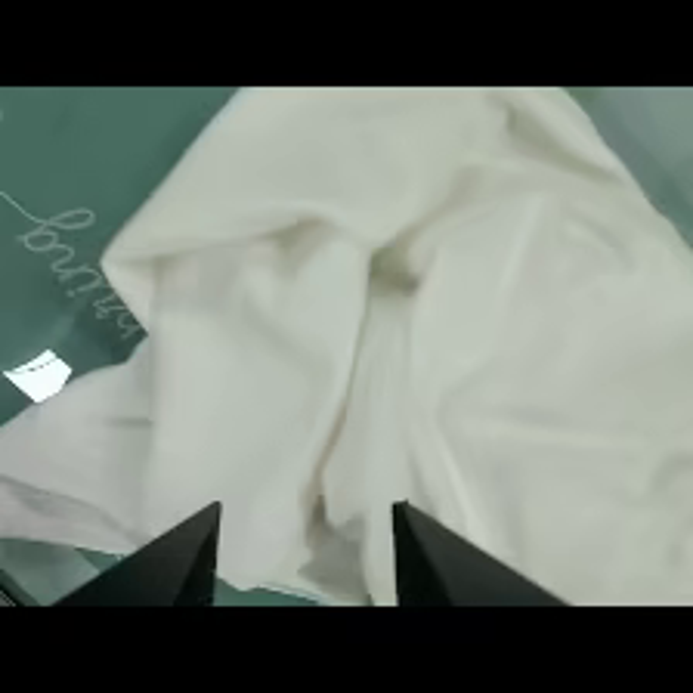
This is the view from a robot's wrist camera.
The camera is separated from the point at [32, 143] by 0.355 meters.
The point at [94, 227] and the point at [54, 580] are 0.203 meters apart.
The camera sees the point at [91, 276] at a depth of 0.362 meters.
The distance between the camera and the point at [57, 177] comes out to 0.355 meters.
